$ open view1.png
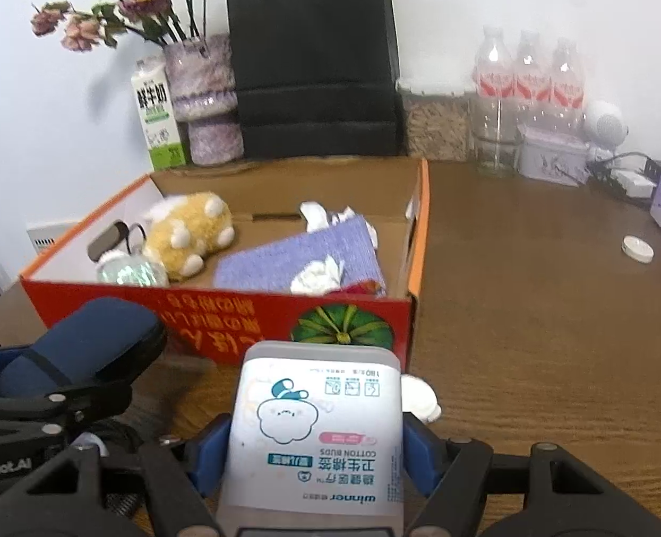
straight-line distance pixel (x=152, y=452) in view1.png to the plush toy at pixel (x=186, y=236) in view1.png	287 millimetres
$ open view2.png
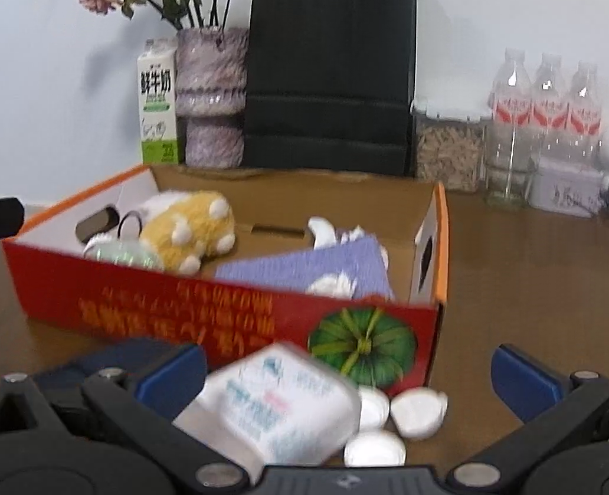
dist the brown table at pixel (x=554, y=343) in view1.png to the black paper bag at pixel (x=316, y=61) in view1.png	504 millimetres
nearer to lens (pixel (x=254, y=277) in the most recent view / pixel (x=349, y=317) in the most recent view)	pixel (x=349, y=317) in the most recent view
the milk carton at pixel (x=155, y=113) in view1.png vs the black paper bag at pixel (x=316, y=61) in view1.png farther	the milk carton
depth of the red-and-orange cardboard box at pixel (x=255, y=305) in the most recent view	237 millimetres
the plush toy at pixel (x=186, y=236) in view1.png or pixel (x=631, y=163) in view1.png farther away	pixel (x=631, y=163) in view1.png
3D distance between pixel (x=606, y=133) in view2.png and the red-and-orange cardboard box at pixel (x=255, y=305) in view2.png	636 millimetres
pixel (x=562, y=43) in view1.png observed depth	489 millimetres
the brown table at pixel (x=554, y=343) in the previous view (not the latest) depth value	254 millimetres
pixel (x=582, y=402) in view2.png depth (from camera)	70 millimetres
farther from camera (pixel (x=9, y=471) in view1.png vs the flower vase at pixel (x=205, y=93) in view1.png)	the flower vase at pixel (x=205, y=93) in view1.png
